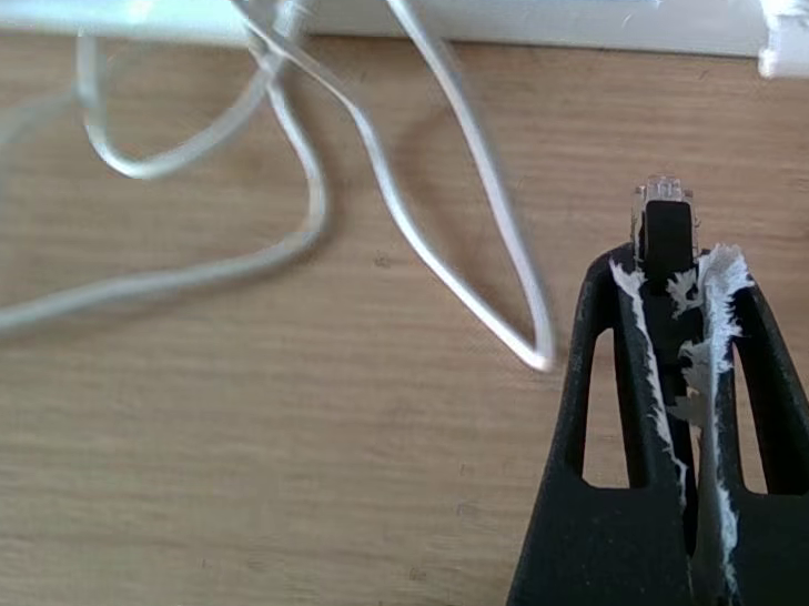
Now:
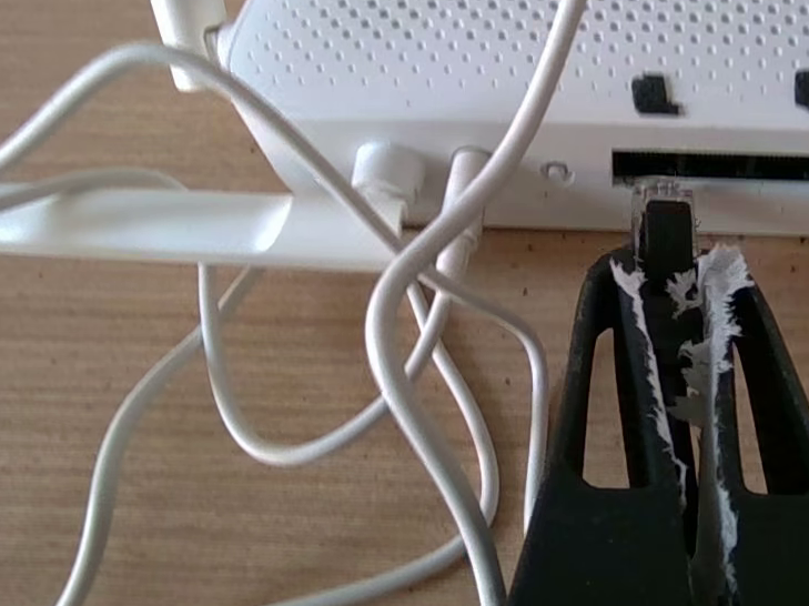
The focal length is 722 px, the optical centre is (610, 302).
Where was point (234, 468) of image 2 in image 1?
[111, 197]
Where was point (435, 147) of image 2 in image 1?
out of view
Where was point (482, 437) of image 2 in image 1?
[322, 181]
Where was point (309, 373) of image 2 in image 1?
[178, 132]
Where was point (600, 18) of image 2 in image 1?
out of view
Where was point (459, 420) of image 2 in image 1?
[301, 168]
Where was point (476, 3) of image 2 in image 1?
out of view
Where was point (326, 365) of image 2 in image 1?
[193, 127]
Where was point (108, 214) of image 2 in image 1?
out of view
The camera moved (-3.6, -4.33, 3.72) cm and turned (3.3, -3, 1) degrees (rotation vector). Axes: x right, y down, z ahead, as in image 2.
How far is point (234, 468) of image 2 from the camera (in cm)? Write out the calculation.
Match in image 1: (111, 197)
Lens distortion: too large to triangulate
Depth by eye ≈ 13.2 cm
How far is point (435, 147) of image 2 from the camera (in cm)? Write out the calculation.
Match in image 1: out of view, so can't triangulate
Depth by eye ≈ 14.1 cm
